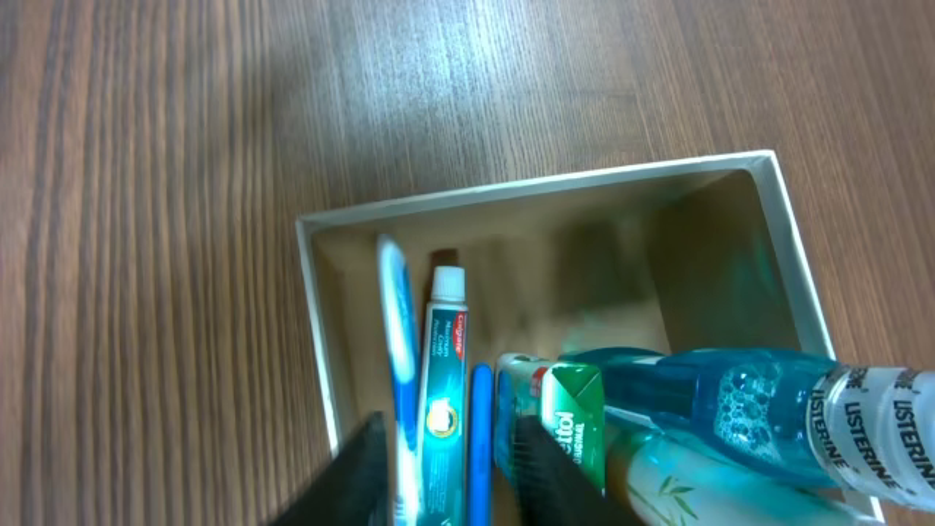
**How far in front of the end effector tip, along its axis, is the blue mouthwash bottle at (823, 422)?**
0.9 in.

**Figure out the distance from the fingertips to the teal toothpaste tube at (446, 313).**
5.9 in.

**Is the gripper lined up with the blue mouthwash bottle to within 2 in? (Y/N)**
N.

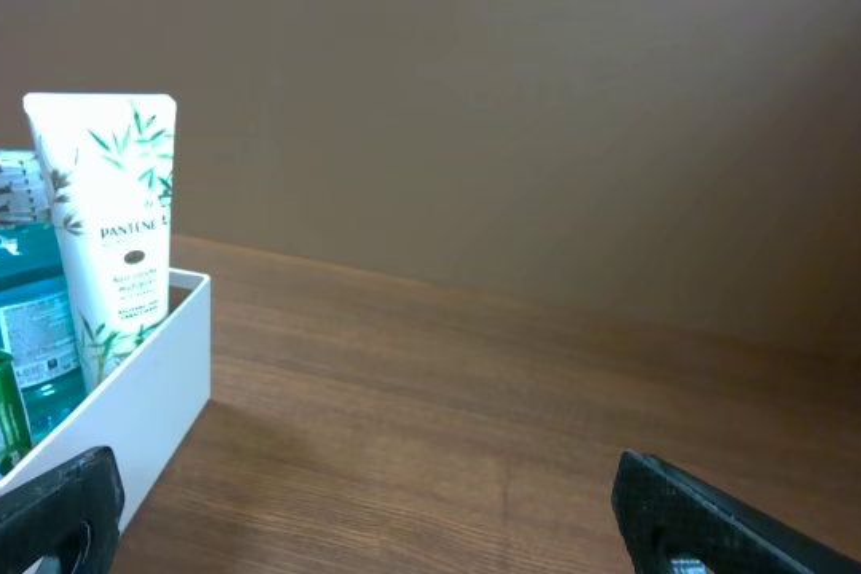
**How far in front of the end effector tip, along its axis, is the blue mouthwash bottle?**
7.2 in.

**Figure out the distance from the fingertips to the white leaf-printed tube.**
9.7 in.

